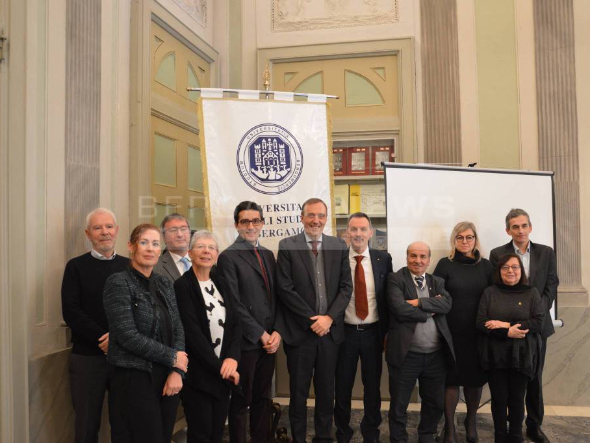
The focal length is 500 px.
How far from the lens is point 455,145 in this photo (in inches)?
167

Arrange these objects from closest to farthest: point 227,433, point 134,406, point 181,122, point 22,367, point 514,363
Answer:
point 134,406 → point 22,367 → point 514,363 → point 227,433 → point 181,122

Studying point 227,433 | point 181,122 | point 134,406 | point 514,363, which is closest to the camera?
point 134,406

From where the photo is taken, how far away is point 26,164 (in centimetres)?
236

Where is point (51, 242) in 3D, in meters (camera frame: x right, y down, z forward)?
(-1.23, 0.11, 2.51)

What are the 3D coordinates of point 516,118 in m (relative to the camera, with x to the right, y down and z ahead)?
(1.86, -0.87, 4.18)

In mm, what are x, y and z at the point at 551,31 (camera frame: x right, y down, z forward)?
(2126, -1574, 4137)

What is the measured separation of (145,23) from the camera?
346 centimetres

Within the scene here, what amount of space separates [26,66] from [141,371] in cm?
155

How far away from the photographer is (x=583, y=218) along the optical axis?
159 inches

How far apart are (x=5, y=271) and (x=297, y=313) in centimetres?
145

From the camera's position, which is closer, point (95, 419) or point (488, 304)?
point (95, 419)

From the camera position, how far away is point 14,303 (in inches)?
91.6

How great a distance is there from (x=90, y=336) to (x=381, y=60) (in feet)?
11.2

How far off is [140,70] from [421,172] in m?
2.05

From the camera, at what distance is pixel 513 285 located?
2.87m

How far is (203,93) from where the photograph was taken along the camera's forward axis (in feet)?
10.5

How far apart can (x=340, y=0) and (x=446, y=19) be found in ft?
3.13

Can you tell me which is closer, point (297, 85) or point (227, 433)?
point (227, 433)

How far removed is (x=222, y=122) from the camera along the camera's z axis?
10.5 ft

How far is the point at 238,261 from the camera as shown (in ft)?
8.70

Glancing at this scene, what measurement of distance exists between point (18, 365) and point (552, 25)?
4.51 m

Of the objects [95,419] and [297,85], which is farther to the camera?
[297,85]
